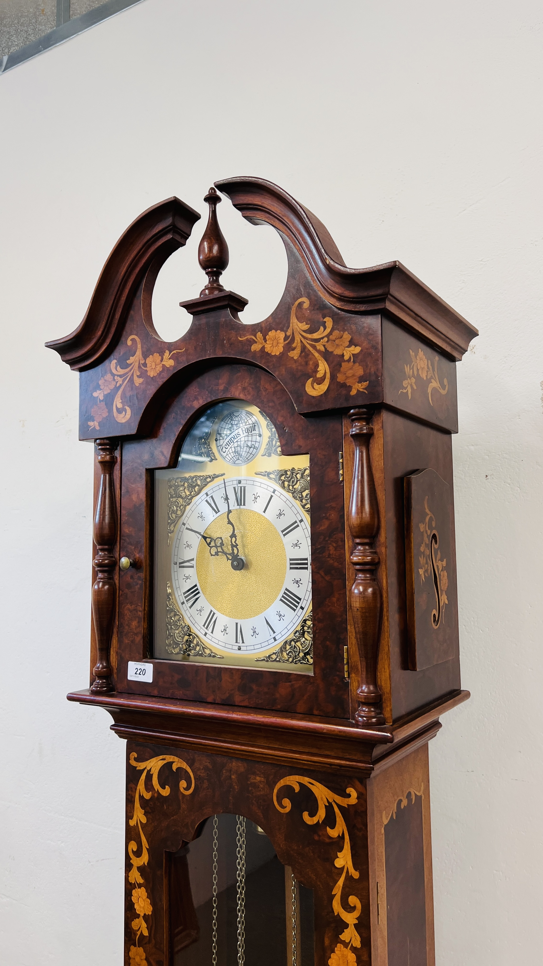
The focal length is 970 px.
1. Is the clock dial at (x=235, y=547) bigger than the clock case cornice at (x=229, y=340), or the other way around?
clock case cornice
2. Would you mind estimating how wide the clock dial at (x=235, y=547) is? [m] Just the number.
0.23
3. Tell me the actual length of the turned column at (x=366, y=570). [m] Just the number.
0.42
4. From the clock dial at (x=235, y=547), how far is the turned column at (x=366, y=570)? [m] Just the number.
0.23
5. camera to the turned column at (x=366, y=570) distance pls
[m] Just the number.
1.29
